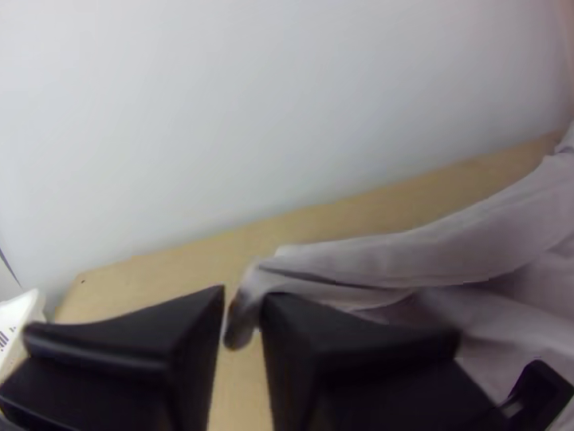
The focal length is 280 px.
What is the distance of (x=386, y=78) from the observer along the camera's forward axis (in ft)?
1.24

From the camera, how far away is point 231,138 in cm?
37.9

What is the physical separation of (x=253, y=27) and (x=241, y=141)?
170 mm

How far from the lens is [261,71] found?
0.34 meters

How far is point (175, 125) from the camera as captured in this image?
356 millimetres

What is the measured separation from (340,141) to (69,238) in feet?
1.67

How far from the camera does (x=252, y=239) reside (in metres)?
0.30

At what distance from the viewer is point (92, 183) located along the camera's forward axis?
1.199 ft

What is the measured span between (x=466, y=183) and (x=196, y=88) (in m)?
0.38

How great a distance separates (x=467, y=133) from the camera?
446 mm

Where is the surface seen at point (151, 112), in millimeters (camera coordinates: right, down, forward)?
(-190, -152, 341)

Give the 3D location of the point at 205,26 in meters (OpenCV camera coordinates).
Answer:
(-0.100, -0.262, 0.303)

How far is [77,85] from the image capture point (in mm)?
294

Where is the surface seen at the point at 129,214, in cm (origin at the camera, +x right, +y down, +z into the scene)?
(-25.7, -0.3, 40.0)

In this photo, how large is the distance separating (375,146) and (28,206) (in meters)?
0.64

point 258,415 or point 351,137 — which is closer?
point 258,415

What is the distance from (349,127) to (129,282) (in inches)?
14.67

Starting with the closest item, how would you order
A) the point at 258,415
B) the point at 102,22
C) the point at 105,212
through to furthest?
1. the point at 258,415
2. the point at 102,22
3. the point at 105,212

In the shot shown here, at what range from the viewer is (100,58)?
28.7cm

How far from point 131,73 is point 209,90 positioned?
119 millimetres

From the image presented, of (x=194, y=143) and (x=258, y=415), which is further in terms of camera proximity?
(x=194, y=143)

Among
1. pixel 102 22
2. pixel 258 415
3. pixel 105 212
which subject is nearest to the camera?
pixel 258 415
